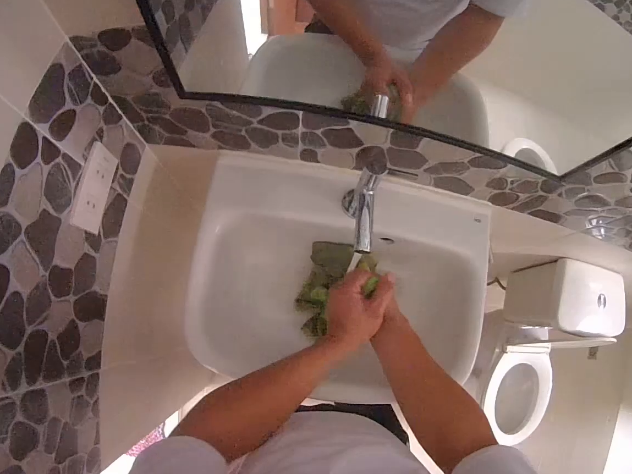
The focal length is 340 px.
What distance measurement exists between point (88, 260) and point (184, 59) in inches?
17.02

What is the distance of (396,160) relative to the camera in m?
0.494

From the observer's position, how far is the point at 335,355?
44.5cm

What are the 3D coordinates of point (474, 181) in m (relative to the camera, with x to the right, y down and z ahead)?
(0.252, -0.094, 0.496)

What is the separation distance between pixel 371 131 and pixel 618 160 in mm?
355

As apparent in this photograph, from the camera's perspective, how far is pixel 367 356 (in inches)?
17.74

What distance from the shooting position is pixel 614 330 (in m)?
0.716

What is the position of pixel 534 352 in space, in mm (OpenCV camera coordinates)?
(802, 413, 999)

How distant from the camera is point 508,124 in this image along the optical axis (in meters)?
1.702

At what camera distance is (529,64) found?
1386 mm

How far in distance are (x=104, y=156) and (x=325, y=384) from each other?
0.458 m

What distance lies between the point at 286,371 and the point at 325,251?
238 mm

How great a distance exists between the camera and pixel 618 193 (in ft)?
1.272

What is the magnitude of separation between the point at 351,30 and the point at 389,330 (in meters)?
0.550

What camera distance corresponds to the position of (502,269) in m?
1.205

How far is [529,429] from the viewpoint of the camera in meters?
0.937

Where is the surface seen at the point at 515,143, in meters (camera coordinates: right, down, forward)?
(0.824, -0.409, 1.200)
